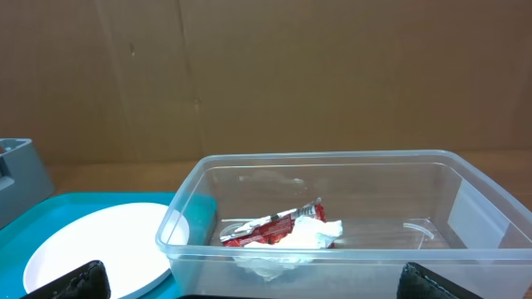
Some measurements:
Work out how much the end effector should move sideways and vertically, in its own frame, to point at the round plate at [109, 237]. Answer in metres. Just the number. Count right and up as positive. (-0.195, -0.187)
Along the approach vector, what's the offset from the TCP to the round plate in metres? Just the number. 0.260
